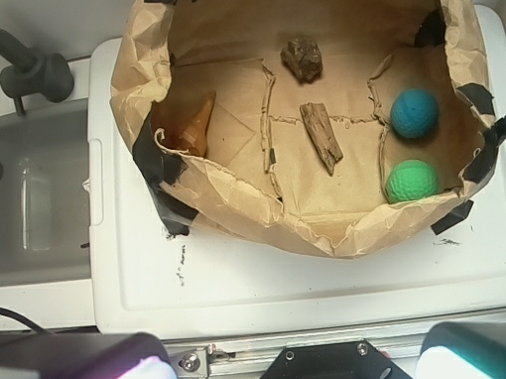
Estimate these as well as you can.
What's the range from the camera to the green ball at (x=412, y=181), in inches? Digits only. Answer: 9.9
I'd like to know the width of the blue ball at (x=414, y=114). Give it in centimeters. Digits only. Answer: 3.9
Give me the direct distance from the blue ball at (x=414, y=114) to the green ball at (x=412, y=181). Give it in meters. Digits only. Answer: 0.063
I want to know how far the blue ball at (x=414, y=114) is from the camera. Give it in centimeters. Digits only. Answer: 27.1
